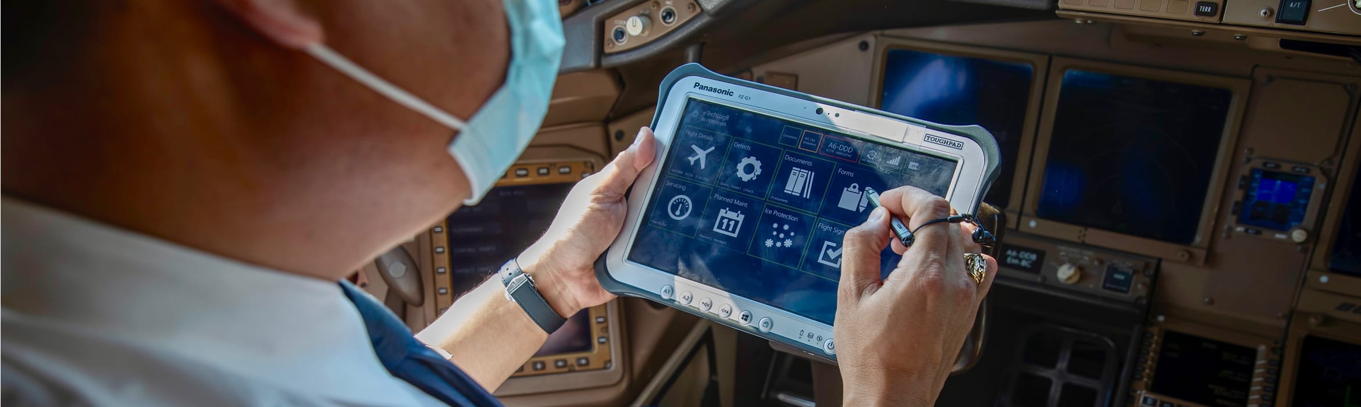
Prompt: For the dark instrument display near <1133, 154>, is its width over 400 mm? Write 1 for yes and 0 for no.
Response: 0

Prompt: the panasonic toughpad, width
(in millimeters)
Response: 236

Prompt: Which is closer to the camera if you compare the panasonic toughpad and the dark instrument display near <1133, 154>?
Response: panasonic toughpad

